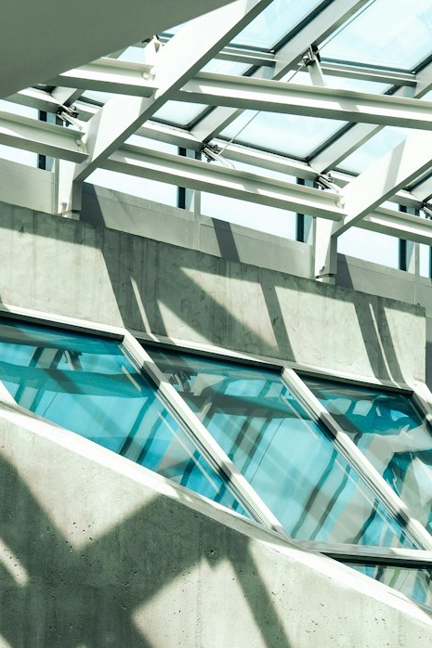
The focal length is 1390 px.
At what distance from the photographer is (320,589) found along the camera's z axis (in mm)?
8359

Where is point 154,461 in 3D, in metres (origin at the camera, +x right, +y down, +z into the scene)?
(-0.40, 0.91, 9.12)

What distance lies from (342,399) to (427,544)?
1.54 meters

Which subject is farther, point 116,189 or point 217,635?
point 116,189

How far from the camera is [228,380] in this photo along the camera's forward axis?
415 inches

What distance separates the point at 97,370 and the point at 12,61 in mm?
5233

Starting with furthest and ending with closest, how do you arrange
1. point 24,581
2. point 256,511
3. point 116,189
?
point 116,189 → point 256,511 → point 24,581

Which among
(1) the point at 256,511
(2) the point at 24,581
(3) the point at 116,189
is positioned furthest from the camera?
(3) the point at 116,189

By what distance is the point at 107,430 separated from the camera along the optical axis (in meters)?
9.13

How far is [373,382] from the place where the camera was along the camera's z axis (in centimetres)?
1171

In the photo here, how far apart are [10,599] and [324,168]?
621 cm

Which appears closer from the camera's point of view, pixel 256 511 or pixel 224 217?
pixel 256 511

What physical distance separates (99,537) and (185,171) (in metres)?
4.40

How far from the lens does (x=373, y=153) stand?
12632mm

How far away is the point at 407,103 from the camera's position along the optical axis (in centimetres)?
1079

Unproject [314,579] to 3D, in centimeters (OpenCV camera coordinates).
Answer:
(60, 155, 836)

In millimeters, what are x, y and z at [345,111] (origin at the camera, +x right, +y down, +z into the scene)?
(942, -1536, 10340)

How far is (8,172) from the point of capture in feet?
34.9

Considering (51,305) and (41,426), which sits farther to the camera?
(51,305)

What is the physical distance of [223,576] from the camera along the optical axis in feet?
26.6

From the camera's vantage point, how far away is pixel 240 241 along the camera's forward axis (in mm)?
11983

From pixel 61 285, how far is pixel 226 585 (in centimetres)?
285

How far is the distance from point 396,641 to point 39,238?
12.3ft
